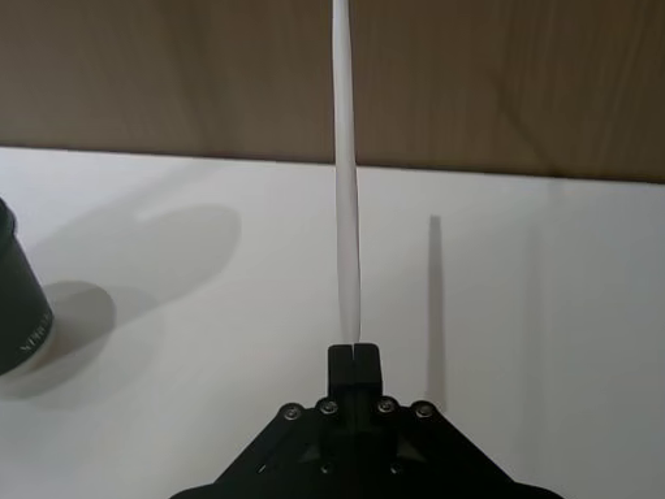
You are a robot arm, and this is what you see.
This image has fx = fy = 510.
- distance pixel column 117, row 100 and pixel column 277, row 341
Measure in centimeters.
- Roughly 28.5 centimetres
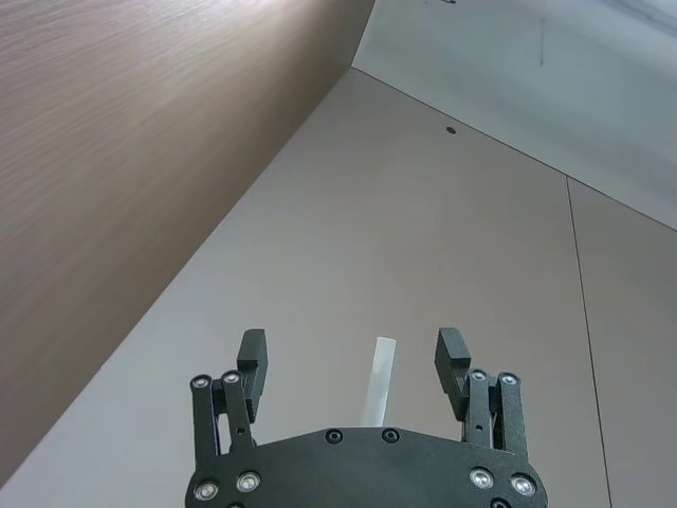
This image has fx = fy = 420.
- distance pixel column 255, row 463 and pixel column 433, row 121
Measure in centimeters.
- Roughly 86.3 centimetres
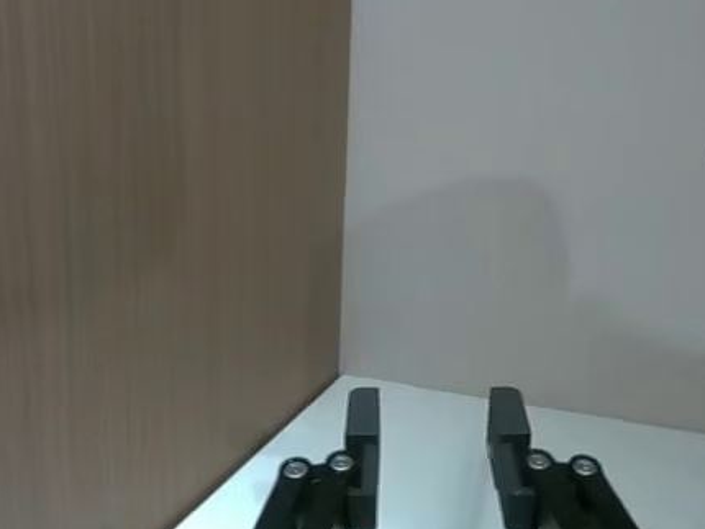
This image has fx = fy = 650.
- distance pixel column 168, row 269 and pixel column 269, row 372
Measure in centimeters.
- Roughly 20.8 centimetres
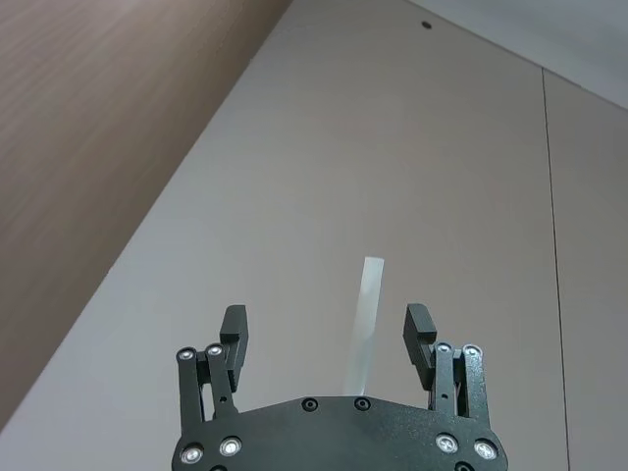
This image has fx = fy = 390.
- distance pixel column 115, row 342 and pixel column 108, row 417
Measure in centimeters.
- Roughly 11.5 centimetres
